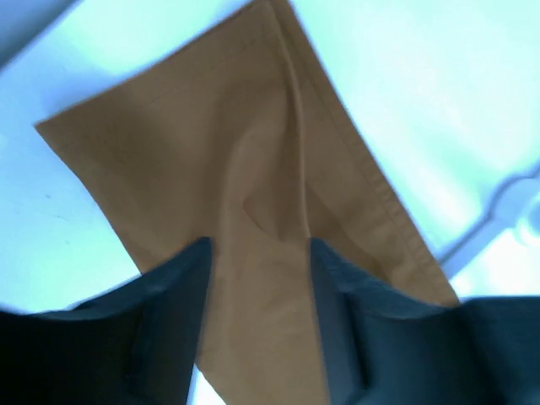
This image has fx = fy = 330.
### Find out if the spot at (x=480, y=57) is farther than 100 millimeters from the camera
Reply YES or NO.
YES

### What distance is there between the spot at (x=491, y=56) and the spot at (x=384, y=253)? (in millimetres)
182

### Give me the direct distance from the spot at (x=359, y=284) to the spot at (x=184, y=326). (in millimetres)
56

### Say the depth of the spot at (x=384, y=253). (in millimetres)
286

